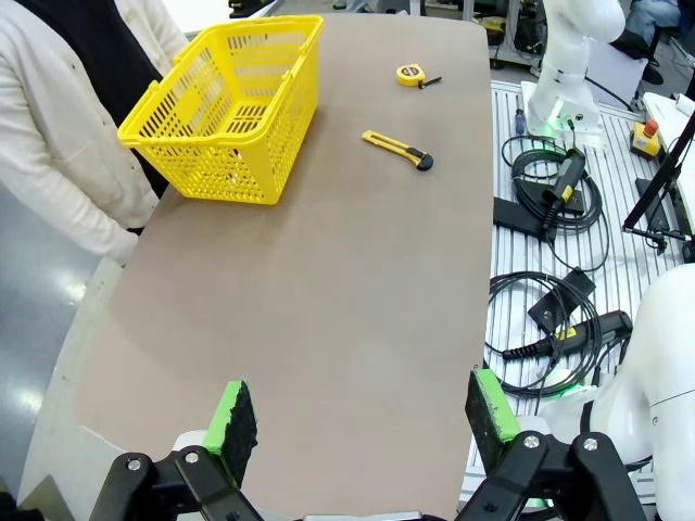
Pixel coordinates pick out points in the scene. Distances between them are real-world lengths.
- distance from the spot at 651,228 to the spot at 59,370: 89.9 inches
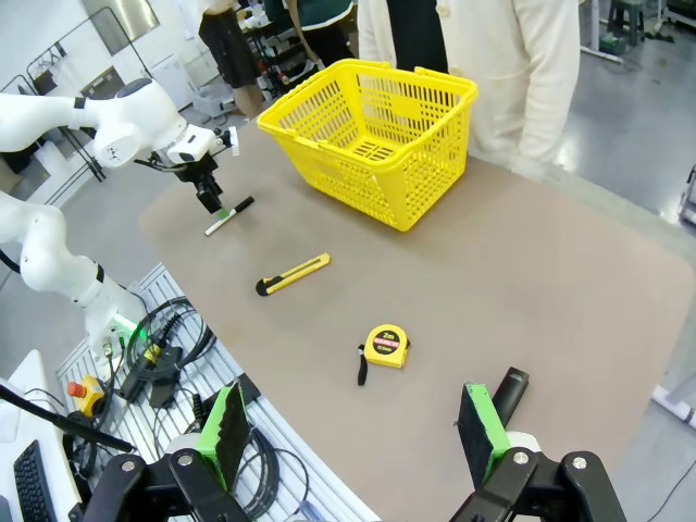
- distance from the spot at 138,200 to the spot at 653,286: 134.6 inches
